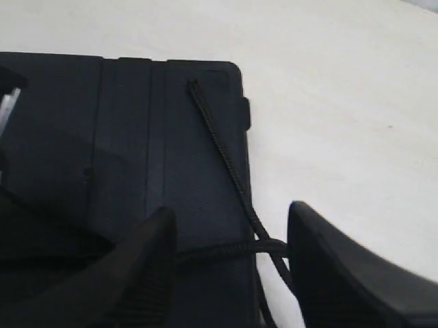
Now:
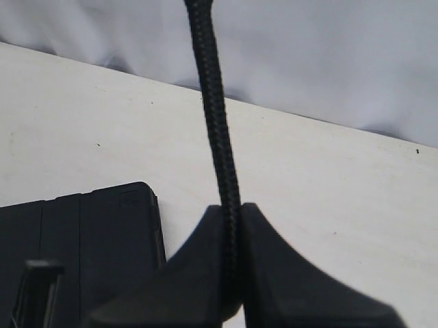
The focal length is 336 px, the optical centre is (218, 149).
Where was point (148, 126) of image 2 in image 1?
out of view
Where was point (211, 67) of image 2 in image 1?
moved
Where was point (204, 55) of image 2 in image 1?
moved
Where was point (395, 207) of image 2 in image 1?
out of view
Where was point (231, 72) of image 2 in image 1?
out of view
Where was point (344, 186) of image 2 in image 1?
[410, 73]
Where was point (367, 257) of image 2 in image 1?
[428, 157]
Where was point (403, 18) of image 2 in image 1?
out of view
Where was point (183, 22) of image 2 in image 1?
out of view
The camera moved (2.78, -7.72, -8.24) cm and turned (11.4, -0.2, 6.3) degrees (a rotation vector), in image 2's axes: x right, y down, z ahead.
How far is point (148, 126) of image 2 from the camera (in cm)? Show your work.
Match in image 1: out of view, so can't triangulate
Depth ~ 48.9 cm
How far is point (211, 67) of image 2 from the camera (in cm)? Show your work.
Match in image 1: it moved, so can't triangulate
Depth ~ 10.0 cm
